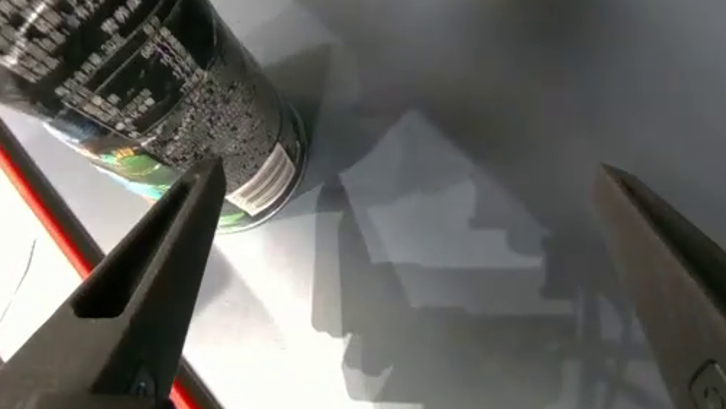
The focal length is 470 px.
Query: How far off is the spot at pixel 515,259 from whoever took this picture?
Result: Relative to the camera, the spot at pixel 515,259 sits at a depth of 20 centimeters.
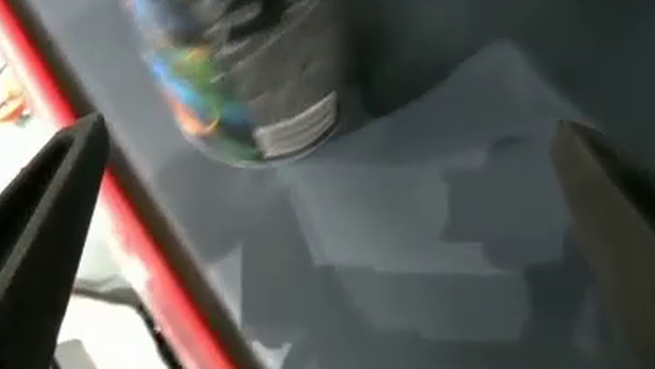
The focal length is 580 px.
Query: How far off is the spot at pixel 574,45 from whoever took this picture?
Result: Relative to the camera, the spot at pixel 574,45 sits at a depth of 23 centimeters.
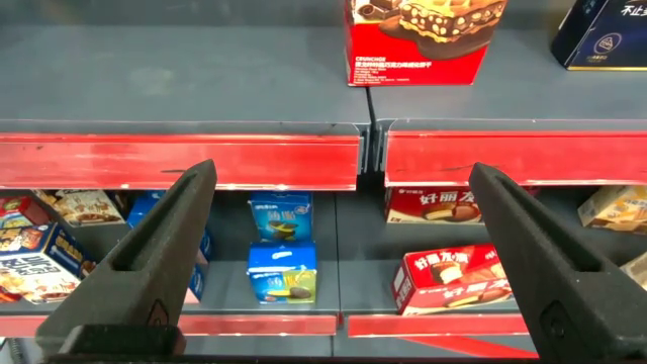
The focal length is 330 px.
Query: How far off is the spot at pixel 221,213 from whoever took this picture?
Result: Relative to the camera, the spot at pixel 221,213 sits at a depth of 68 centimeters.
